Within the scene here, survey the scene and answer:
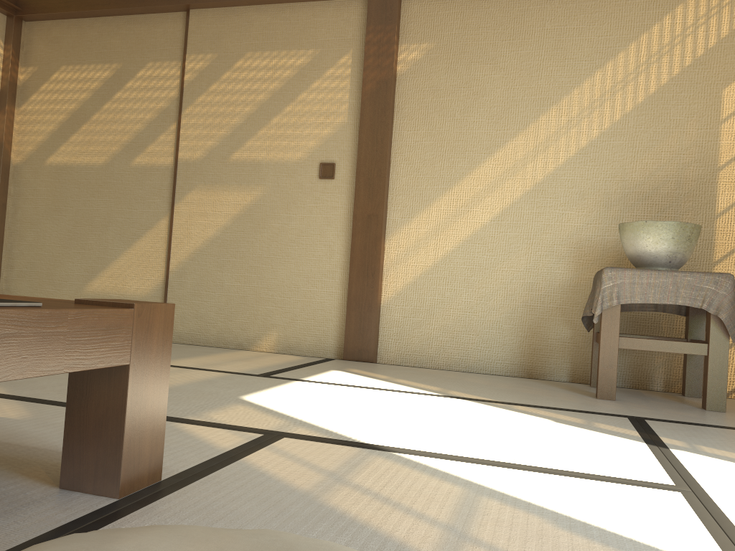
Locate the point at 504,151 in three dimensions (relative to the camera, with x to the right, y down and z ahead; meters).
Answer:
(0.79, -0.71, 3.65)

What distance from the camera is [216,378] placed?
2.67 m

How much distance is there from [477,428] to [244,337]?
234 centimetres

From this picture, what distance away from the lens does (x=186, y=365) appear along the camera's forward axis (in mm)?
3015

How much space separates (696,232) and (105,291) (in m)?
3.63

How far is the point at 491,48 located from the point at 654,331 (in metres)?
1.83

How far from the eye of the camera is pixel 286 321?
3.97 metres

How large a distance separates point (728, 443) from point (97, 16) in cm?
458

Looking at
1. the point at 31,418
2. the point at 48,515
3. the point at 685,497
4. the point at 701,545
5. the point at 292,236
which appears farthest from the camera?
the point at 292,236

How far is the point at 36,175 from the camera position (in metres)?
4.58

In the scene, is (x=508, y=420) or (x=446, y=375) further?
(x=446, y=375)

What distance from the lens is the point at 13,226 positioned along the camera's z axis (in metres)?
4.61

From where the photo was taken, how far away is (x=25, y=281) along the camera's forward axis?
180 inches

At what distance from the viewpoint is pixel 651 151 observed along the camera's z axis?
343cm

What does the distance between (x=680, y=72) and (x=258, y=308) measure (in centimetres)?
277

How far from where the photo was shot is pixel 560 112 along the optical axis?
3574 mm

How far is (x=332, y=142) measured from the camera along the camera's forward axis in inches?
155

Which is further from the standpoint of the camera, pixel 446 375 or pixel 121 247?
pixel 121 247

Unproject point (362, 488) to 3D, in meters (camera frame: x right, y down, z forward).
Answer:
(-0.01, 0.43, 1.29)

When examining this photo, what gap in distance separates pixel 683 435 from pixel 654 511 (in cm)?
97

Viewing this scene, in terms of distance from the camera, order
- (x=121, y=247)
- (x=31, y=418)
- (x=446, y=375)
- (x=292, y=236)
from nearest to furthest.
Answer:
(x=31, y=418), (x=446, y=375), (x=292, y=236), (x=121, y=247)

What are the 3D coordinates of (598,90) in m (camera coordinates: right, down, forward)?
(1.28, -1.03, 3.52)

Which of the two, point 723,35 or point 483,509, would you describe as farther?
point 723,35
